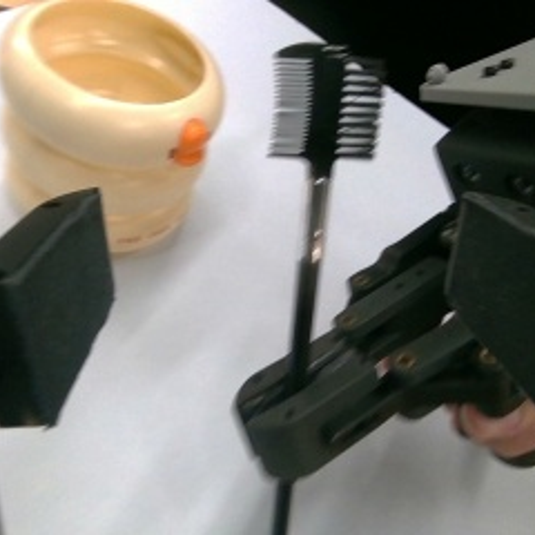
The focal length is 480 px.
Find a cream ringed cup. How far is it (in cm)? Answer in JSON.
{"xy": [108, 114], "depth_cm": 19.2}
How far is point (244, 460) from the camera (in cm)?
22.9
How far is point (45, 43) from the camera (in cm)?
23.3
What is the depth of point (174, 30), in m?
0.241
